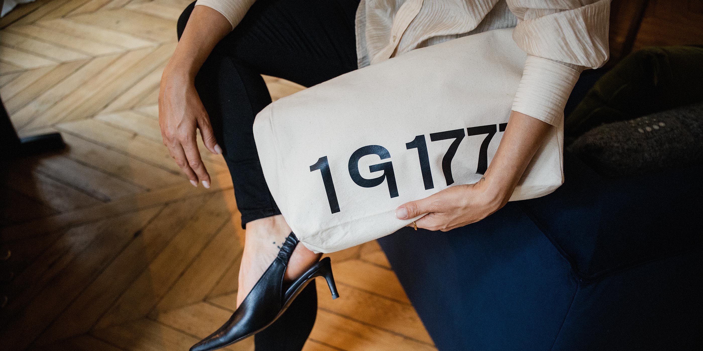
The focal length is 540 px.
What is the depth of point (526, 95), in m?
0.642
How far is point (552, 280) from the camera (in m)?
0.659
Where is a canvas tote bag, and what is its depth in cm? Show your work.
Location: (395, 138)
Edge pixels: (268, 184), (515, 90)
Span in the image = sqrt((515 - 268)**2 + (184 - 90)**2) = 264 px
True span ~ 32.1 cm
Distance = focal length * true span / span in the image = 540 * 32.1 / 264 = 65.7 cm
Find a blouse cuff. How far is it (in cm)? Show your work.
Location: (545, 89)
Edge pixels: (532, 116), (558, 62)
Span in the image = sqrt((558 - 532)**2 + (116 - 62)**2) = 60 px
True span ~ 7.2 cm
Distance = focal length * true span / span in the image = 540 * 7.2 / 60 = 64.8 cm
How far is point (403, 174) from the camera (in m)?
0.651
